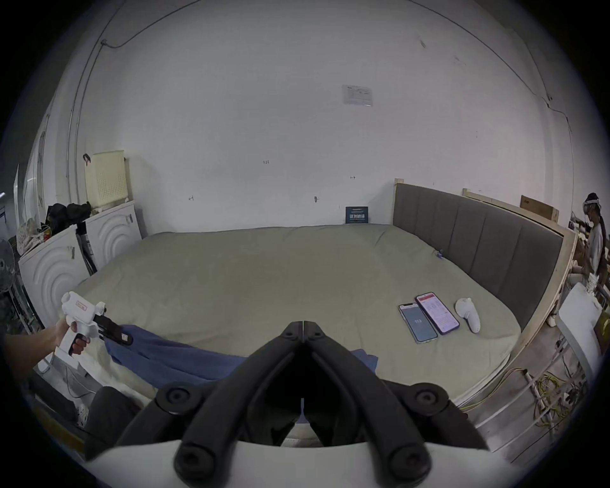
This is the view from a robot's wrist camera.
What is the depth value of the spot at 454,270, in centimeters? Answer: Approximately 55.5 centimeters.
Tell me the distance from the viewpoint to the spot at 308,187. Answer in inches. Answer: Approximately 48.6 inches.
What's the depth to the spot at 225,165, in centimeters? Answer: Approximately 114.1 centimeters.
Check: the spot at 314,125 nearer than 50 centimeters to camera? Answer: No.
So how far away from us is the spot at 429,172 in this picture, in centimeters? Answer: Approximately 118.9 centimeters.
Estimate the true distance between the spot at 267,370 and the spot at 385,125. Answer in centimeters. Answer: Approximately 149.4 centimeters.
